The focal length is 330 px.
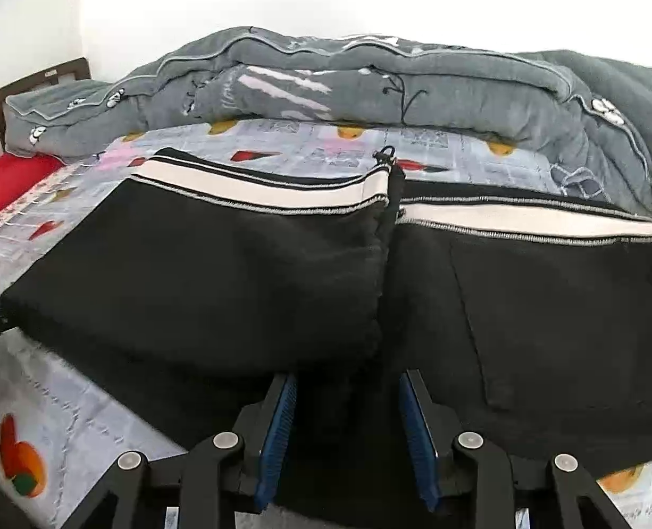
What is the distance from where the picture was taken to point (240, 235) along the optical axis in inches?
8.98

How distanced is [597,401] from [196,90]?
29.66 inches

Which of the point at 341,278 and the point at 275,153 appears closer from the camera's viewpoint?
the point at 341,278

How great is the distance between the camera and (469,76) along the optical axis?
0.409 m

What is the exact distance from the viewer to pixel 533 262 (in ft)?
0.666

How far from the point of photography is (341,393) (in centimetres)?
13.2

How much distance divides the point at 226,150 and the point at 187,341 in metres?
0.418

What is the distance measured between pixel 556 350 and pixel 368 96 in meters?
0.450

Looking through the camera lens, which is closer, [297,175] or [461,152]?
[297,175]

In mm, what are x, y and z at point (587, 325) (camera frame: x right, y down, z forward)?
(157, 33, 150)

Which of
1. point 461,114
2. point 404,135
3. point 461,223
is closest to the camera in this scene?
point 461,223

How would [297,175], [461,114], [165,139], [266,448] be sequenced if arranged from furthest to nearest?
[165,139], [461,114], [297,175], [266,448]

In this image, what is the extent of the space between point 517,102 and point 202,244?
472mm

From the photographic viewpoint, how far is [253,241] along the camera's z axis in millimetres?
220

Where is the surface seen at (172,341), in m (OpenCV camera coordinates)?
(-0.084, 0.040, 0.161)

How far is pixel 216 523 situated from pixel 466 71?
549 millimetres

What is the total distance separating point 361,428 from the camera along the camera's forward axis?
12.1 centimetres

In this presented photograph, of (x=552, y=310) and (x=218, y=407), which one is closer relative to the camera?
(x=218, y=407)

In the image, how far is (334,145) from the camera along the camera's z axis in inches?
18.92

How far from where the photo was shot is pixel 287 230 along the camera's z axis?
0.745ft

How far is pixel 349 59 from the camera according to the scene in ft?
1.532

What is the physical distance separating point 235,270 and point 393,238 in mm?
110

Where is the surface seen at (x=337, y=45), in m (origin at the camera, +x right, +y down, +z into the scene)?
(0.014, -0.399, 0.502)
